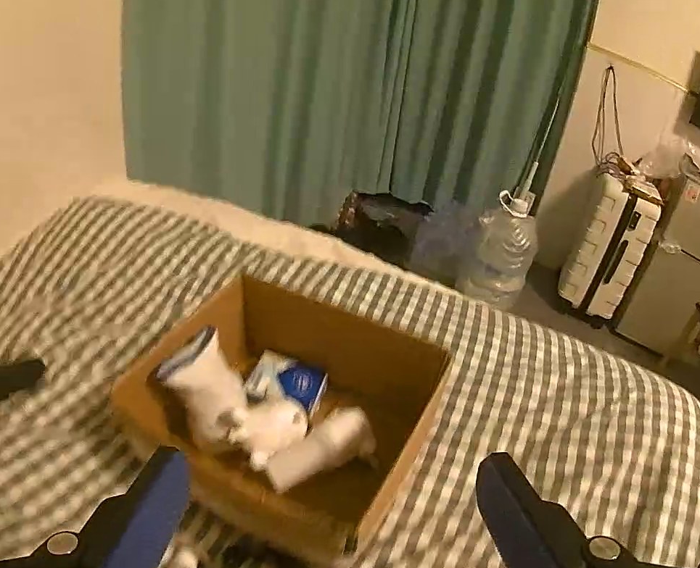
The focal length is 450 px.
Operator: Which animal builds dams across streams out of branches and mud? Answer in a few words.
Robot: The beaver
Operator: How much extra depth does the point at (x=391, y=19) have over the point at (x=520, y=448)?
Robot: That's about 156.1 centimeters.
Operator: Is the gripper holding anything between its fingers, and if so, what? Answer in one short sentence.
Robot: No, the gripper's fingers are open and not holding anything.
Operator: From where this photo was taken, how far away is the point at (x=462, y=308)?
Robot: I'd estimate 56.3 centimeters.
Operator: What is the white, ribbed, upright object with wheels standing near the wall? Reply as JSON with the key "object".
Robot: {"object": "suitcase"}
Operator: Now find how far the blue-labelled packet @ (x=296, y=384) is from the white cylinder @ (x=324, y=450).
Robot: Best guess: 8.7 centimeters.
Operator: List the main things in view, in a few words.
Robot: Bed, cardboard box with items, curtains, plastic bottle, suitcase
